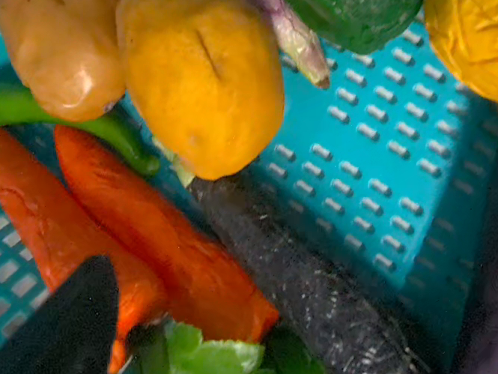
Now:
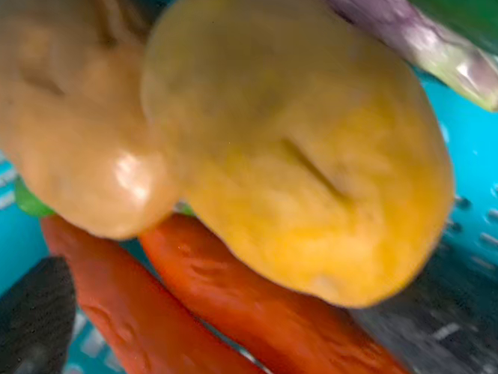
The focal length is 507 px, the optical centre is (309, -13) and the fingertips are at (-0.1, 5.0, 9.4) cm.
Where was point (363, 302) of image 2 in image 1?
[213, 173]
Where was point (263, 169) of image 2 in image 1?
[182, 42]
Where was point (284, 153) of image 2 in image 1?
[195, 37]
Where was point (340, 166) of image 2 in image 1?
[221, 58]
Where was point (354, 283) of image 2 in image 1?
[211, 142]
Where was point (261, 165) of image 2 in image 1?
[181, 39]
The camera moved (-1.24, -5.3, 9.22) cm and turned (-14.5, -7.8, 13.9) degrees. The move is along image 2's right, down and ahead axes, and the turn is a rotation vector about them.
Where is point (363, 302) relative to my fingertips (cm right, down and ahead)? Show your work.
In image 1: (213, 173)
Lens distortion: small
Corrected for the turn = (213, 173) rotated by (14.5, 7.8, -13.9) degrees = (315, 45)
Shift in y = 45 - 302 = -257 px
Pixels from centre = 45 - (-13) = 58 px
Depth = (focal length * move down - pixels from centre * move ahead) / shift = (507 * (-5.3) - 58 * 9.22) / (-257) = (-2687.1 - 534.76) / (-257) = -3221.86 / (-257) = 12.5 cm
Right of the camera ≈ 1.3 cm
Down from the camera ≈ 7.2 cm
From the fingertips = (right, down, depth) - fingertips = (1.3, 7.2, 12.5) - (-0.1, 5.0, 9.4) = (1.4, 2.2, 3.1) cm
Between the fingers? no
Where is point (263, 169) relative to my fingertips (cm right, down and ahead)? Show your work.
In image 1: (182, 42)
Lens distortion: small
Corrected for the turn = (182, 42) rotated by (14.5, 7.8, -13.9) degrees = (254, -66)
Shift in y = -66 - 169 = -235 px
Pixels from centre = -66 - (-13) = -53 px
Depth = (focal length * move down - pixels from centre * move ahead) / shift = (507 * (-5.3) - (-53) * 9.22) / (-235) = (-2687.1 - (-488.66)) / (-235) = -2198.44 / (-235) = 9.4 cm
Right of the camera ≈ -0.9 cm
Down from the camera ≈ 3.1 cm
From the fingertips = (right, down, depth) - fingertips = (-0.9, 3.1, 9.4) - (-0.1, 5.0, 9.4) = (-0.8, -1.9, 0.0) cm
Between the fingers? maybe
